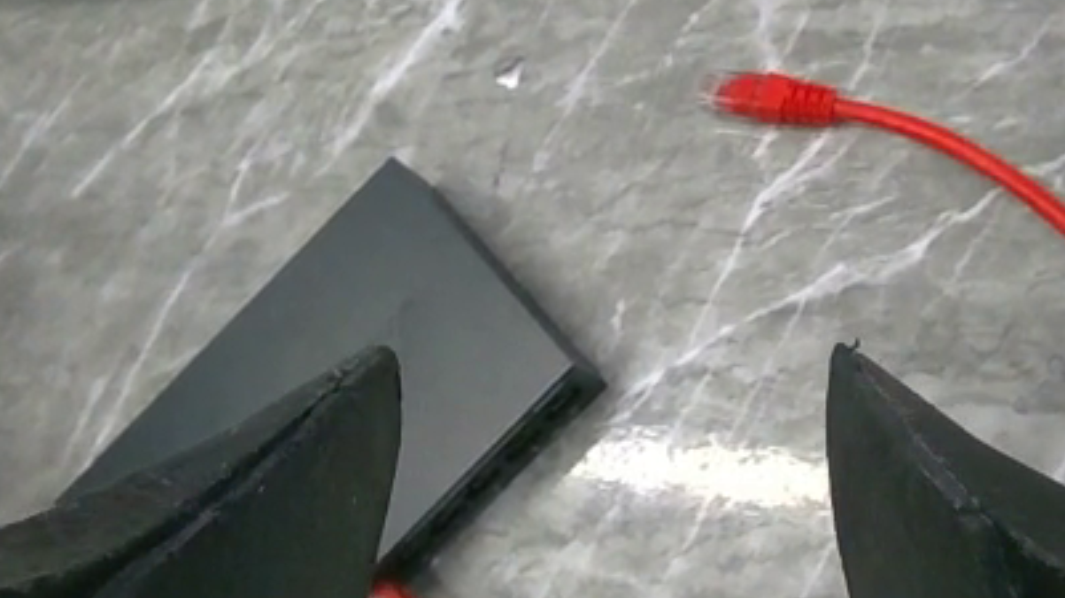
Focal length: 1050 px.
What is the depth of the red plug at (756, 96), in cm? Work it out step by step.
Actual size ≈ 3.9 cm
Opposite edges: (710, 93), (837, 102)
Size in the image = √((837 - 710)² + (102 - 93)²) = 127 px
Distance from the camera = focal length × actual size / size in the image = 1050 × 3.9 / 127 = 32.2 cm
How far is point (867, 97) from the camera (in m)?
0.310
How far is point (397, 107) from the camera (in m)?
0.373
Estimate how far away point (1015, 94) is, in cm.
29.4
